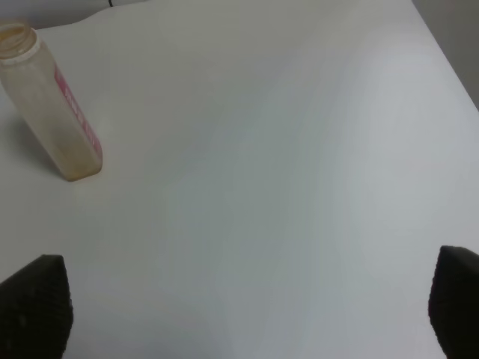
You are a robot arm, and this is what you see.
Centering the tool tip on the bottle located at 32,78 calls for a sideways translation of 148 mm left.
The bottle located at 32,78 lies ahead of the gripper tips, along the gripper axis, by 246 mm.
